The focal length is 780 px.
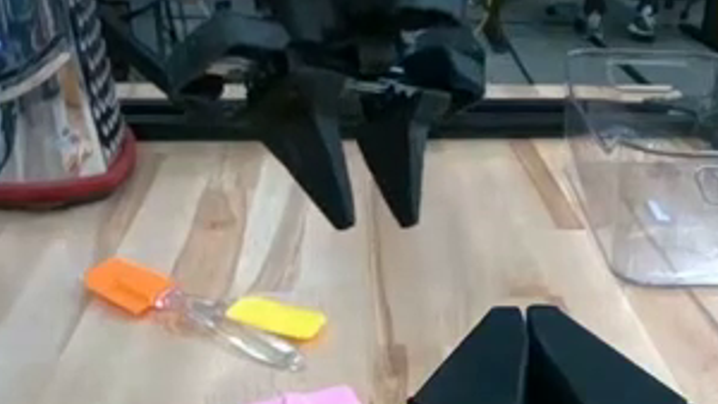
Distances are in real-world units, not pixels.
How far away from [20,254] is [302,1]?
1.012ft

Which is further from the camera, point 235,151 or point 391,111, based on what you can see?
point 235,151

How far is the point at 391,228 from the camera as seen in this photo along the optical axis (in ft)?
2.00

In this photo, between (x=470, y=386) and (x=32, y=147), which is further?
(x=32, y=147)

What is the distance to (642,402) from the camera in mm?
71

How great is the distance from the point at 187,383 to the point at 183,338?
44 mm

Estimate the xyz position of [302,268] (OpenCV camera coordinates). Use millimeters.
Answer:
(-37, 47, 556)

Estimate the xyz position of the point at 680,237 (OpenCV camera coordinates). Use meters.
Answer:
(0.216, 0.024, 0.502)

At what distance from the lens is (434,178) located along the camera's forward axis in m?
0.69

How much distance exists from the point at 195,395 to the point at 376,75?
0.20 metres

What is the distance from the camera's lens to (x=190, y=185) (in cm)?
68.9

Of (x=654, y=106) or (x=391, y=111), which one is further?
(x=654, y=106)

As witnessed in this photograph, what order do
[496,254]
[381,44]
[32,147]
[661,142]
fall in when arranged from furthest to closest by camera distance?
[661,142], [32,147], [496,254], [381,44]

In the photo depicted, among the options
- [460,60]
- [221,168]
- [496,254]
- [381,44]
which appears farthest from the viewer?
[221,168]

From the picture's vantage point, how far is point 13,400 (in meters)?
0.44

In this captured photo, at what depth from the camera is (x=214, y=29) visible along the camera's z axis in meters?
0.36

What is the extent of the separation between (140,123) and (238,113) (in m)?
0.40

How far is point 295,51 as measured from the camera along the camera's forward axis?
1.257 ft

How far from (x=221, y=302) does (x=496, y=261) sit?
19.2 cm

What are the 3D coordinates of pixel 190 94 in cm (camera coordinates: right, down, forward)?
(-7.9, -5.1, 39.0)

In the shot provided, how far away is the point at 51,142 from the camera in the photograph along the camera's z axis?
0.64 metres

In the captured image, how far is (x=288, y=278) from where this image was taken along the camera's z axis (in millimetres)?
543

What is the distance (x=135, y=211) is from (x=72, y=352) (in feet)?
0.61
